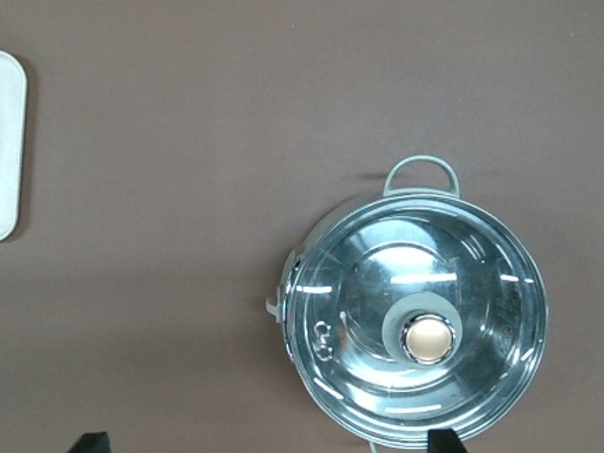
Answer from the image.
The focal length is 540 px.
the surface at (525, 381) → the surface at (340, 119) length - 33.9 centimeters
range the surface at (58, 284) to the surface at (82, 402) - 14.4 centimeters
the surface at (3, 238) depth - 62.8 centimeters
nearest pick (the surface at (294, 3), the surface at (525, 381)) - the surface at (525, 381)
